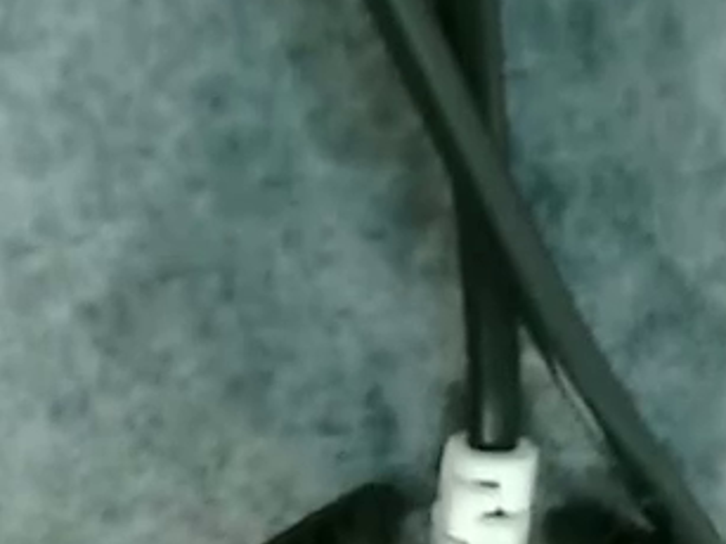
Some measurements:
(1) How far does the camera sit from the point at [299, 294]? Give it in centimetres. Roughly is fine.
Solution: The camera is 10 centimetres from the point at [299, 294].
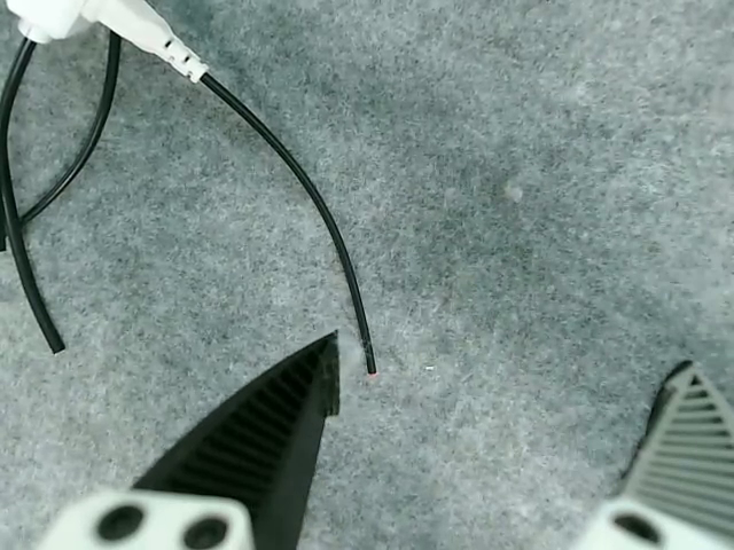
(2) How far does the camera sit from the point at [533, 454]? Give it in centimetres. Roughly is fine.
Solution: The camera is 20 centimetres from the point at [533, 454].
